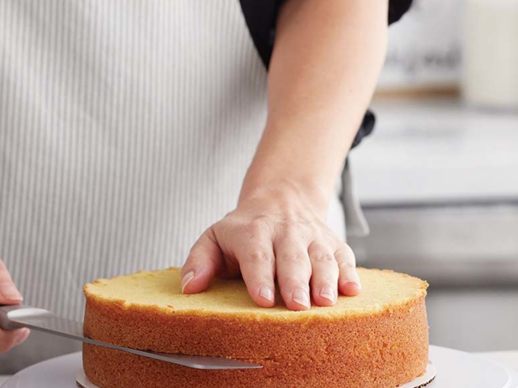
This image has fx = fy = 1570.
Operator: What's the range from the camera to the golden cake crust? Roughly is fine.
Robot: The golden cake crust sits about 92 centimetres away.
